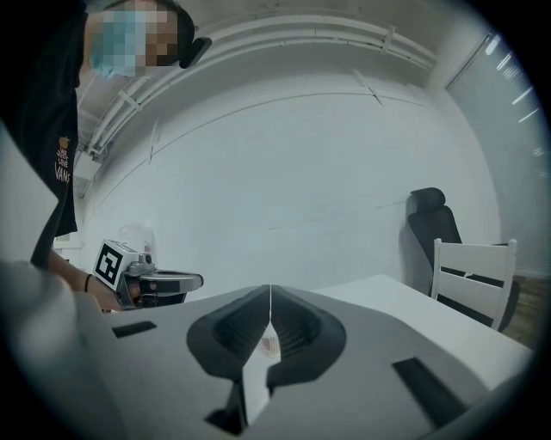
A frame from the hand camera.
The surface at (221, 138) to the surface at (301, 229), how far (mm)?
around 960 mm
Which is nearer to us in this shot, the surface at (221, 138) or the surface at (289, 264)?
the surface at (289, 264)
Tell me the distance between the surface at (289, 264) and the surface at (263, 110). [mm]
around 1221 mm
Could you work out the distance between the surface at (309, 154) and the surface at (305, 147) (mm)?
around 63 mm
Let me know the depth of the surface at (309, 154). [mm]
around 811 mm
Tell me how far into the scene the surface at (280, 188) sits, measured from the camera. [mm]
around 822 mm
